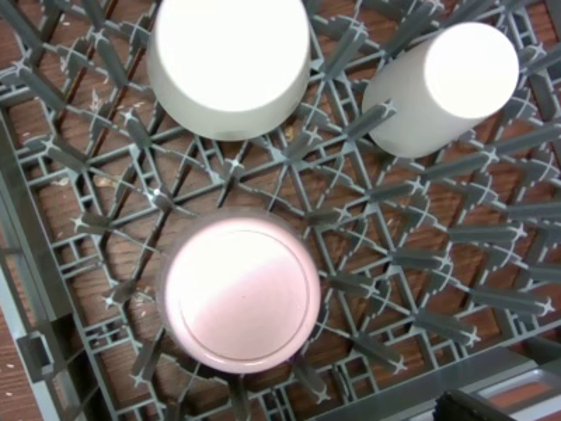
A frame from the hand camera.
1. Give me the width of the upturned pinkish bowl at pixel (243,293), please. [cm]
10.5 cm
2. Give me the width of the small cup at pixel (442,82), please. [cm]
6.1 cm
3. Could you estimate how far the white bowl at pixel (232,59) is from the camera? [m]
0.281 m
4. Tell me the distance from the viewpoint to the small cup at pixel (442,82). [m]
0.261 m
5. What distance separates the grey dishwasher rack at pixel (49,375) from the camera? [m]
0.287 m
